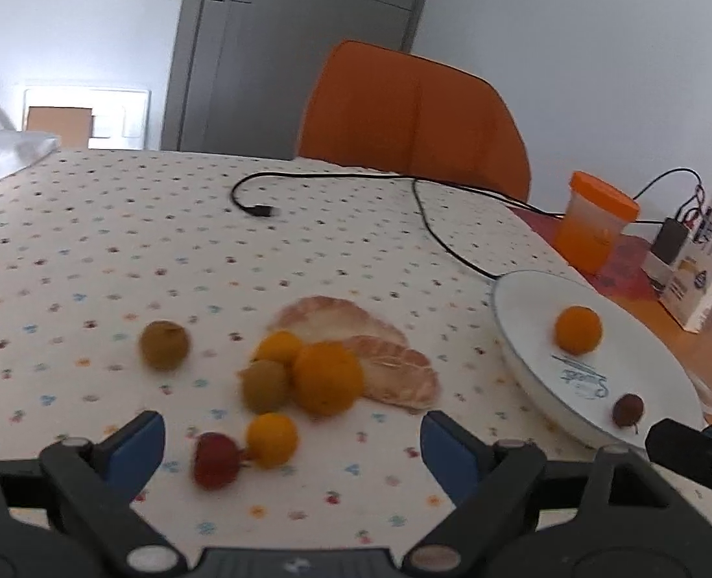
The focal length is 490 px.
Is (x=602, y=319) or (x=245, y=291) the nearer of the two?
(x=245, y=291)

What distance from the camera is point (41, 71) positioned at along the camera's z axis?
1269 mm

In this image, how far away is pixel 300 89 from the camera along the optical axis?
5.526 ft

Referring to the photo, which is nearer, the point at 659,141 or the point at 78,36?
the point at 659,141

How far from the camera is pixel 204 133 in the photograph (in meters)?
1.640

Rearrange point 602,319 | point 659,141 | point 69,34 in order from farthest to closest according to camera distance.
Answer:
point 69,34 > point 659,141 > point 602,319

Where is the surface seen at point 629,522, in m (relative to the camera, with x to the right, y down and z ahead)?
(0.046, 0.037, 0.063)

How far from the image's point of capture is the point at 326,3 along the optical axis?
4.997ft

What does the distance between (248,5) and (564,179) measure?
116.6 centimetres

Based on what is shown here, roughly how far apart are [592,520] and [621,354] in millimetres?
376

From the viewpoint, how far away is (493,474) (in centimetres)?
8.7

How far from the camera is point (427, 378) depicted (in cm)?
27.9

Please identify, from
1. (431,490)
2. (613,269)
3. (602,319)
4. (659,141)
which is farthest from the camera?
(659,141)

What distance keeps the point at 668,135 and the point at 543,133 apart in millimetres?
396

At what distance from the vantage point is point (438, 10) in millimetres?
1558

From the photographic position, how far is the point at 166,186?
16.87 inches

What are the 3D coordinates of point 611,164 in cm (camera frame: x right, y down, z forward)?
(60.8, -29.0, 99.4)

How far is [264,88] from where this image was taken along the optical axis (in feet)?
5.343

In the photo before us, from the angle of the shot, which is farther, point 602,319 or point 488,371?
point 602,319

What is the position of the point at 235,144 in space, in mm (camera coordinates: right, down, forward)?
(-442, -544, 1711)

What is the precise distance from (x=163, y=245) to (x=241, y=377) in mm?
158

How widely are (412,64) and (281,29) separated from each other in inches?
36.64

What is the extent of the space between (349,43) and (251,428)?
725mm
